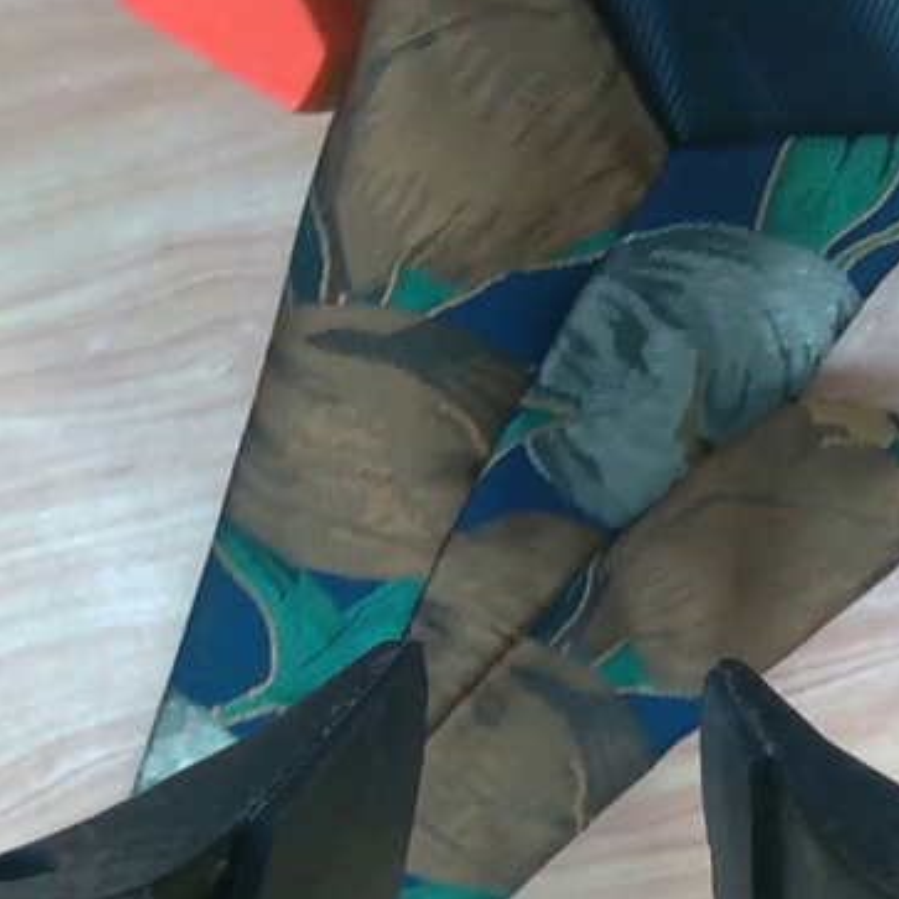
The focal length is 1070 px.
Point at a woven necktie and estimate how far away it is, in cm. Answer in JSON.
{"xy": [657, 139], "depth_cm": 12.8}
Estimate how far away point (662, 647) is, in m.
0.167
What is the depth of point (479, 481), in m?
0.161
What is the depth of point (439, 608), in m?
0.172
